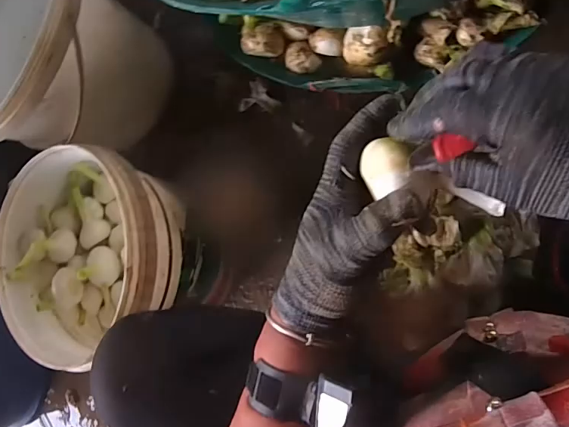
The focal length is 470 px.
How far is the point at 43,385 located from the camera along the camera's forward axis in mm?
956

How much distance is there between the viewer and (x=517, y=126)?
209 millimetres

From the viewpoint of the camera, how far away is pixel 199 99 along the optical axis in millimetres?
859

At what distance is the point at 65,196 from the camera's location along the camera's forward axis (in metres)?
0.660

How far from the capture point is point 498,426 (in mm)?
211

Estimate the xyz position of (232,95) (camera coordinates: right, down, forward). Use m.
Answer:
(-0.101, -0.212, 0.827)

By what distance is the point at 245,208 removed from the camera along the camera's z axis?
945 mm

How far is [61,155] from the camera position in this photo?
57.3 cm

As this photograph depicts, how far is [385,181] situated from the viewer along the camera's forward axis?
28.2cm

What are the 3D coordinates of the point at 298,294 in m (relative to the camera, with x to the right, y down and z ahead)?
(0.008, 0.051, 0.295)

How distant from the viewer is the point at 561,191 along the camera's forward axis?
0.215m

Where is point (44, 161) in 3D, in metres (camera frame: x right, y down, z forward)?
(-0.335, -0.078, 0.578)
